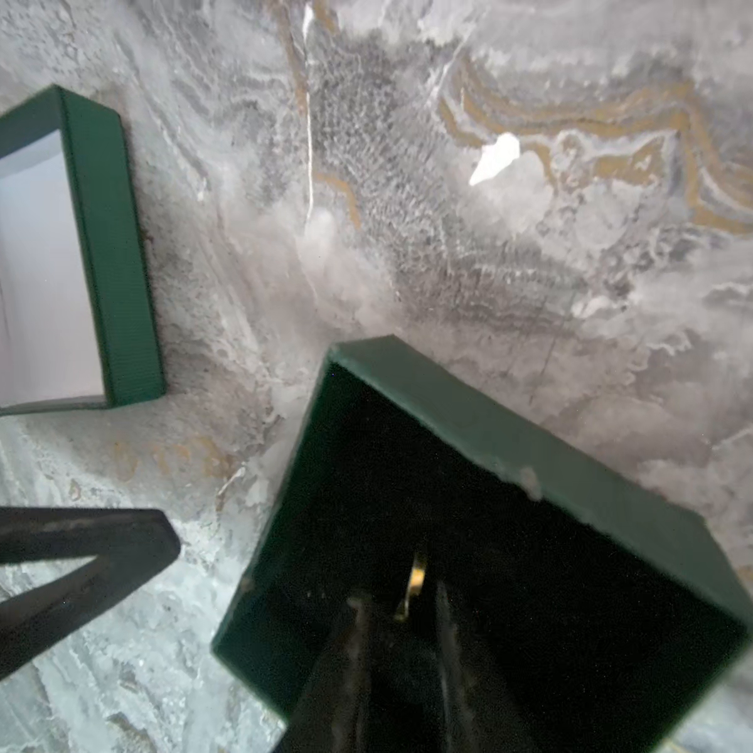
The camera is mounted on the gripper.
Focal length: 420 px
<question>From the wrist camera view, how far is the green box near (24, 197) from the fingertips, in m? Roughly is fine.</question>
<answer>0.19</answer>
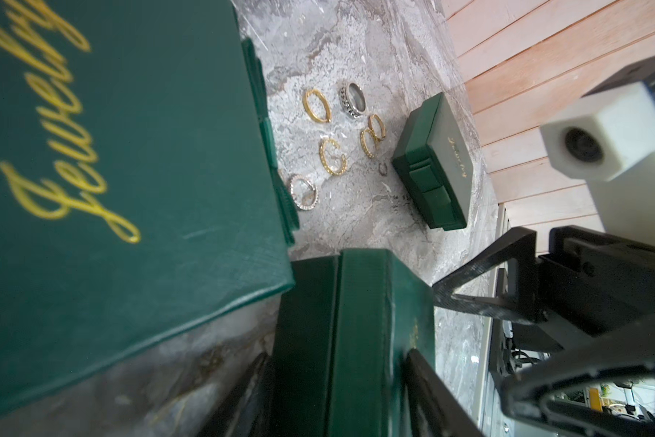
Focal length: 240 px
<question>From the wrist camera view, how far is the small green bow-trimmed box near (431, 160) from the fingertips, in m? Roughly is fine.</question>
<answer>0.14</answer>
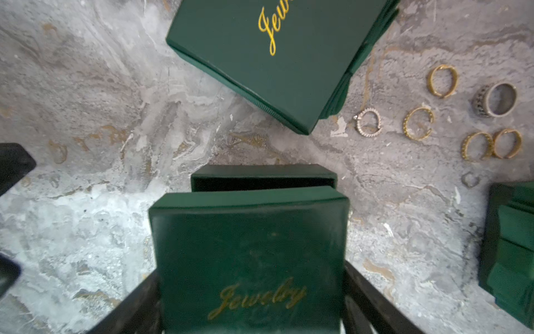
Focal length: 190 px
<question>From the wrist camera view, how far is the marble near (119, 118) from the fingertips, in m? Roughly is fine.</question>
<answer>0.13</answer>
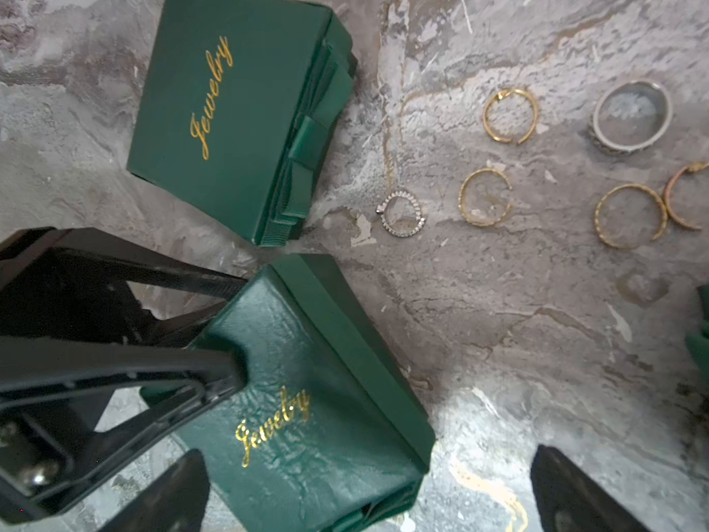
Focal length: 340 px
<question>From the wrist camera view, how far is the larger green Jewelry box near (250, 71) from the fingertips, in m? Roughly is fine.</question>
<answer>0.14</answer>
